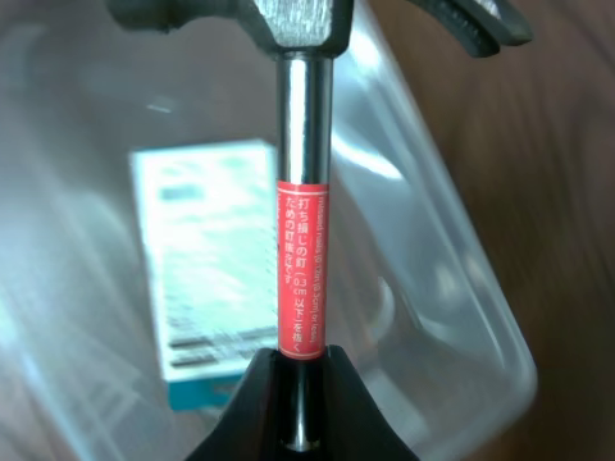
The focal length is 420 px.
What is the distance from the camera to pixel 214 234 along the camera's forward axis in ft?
0.780

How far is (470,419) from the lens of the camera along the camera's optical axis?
11.64 inches

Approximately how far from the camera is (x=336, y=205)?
27.6 cm

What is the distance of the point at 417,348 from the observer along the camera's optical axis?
0.944 feet

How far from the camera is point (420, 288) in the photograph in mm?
287

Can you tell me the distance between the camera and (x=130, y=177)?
0.835ft

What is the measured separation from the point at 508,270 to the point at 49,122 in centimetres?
31.8

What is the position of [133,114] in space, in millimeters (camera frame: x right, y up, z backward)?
(-108, 72, -254)

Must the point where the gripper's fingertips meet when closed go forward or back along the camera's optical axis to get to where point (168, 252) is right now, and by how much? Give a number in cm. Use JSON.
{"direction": "forward", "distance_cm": 14.0}

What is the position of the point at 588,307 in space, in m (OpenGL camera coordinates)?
(0.205, -0.057, -0.309)

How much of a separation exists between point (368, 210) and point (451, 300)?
0.086 metres

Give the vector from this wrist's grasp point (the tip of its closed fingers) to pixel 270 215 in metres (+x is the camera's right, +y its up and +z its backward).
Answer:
(-0.018, 0.043, -0.145)

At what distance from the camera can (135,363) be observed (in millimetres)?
257

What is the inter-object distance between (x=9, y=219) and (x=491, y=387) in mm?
336

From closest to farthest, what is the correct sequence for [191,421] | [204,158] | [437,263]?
[204,158] < [191,421] < [437,263]

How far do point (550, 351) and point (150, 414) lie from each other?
280 millimetres

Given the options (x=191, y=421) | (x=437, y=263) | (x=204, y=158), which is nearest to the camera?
(x=204, y=158)

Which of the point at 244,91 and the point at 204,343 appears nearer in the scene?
the point at 204,343

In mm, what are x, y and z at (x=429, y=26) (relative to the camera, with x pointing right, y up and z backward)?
(83, 139, -284)

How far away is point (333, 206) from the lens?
0.906 ft

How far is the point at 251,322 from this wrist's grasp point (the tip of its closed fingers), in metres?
0.150

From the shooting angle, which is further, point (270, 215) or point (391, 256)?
point (391, 256)

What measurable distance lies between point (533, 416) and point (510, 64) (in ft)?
0.826

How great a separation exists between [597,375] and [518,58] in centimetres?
23.8

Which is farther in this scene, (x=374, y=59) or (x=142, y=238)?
(x=374, y=59)

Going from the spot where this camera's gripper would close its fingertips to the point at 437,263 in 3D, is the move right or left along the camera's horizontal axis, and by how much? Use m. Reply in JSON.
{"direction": "right", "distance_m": 0.093}

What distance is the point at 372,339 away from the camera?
0.282 meters
